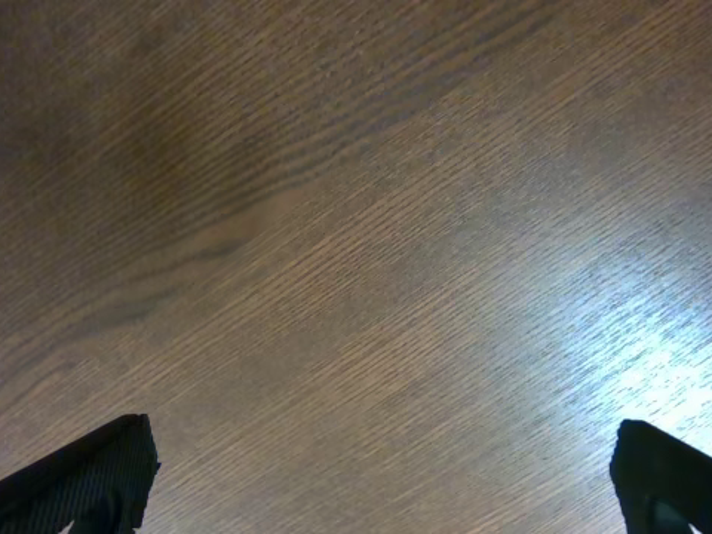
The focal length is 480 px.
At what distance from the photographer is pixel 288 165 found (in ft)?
0.695

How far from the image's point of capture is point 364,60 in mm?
204

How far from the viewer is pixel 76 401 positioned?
0.762 feet

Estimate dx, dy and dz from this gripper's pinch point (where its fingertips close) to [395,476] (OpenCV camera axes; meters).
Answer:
(0.015, 0.068, 0.140)

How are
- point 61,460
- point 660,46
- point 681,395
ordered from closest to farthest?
point 61,460 < point 660,46 < point 681,395

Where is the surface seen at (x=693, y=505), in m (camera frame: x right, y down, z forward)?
(0.050, 0.035, 0.068)

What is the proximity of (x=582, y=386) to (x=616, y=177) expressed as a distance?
9.9 centimetres

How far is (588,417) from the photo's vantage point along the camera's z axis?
0.228 metres

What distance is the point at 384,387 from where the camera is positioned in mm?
228

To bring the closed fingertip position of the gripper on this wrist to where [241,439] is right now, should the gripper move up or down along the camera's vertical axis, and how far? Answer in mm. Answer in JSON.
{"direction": "down", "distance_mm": 48}

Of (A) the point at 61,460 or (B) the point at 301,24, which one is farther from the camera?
(B) the point at 301,24

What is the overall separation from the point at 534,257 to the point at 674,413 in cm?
10.7

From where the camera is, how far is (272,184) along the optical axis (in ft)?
0.701

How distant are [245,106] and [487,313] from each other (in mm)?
142

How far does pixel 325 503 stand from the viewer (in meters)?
0.238

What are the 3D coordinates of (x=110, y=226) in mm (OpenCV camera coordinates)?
(-109, -18, 218)

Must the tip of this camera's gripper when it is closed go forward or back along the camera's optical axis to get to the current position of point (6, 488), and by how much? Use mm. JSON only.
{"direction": "back", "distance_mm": 29}

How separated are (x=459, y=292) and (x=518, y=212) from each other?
0.147ft

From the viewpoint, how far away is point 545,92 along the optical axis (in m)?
0.204

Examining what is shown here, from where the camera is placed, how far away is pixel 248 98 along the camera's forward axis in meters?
0.208

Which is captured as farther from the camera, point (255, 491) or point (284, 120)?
point (255, 491)

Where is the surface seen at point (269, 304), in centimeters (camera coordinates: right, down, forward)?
(-3.9, 1.7, 22.2)

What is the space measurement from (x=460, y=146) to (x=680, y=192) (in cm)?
10.3

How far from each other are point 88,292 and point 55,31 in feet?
0.367

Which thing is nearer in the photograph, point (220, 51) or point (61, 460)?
point (61, 460)

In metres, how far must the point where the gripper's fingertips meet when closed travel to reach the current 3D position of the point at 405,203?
0.135

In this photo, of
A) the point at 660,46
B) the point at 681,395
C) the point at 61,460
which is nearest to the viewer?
the point at 61,460
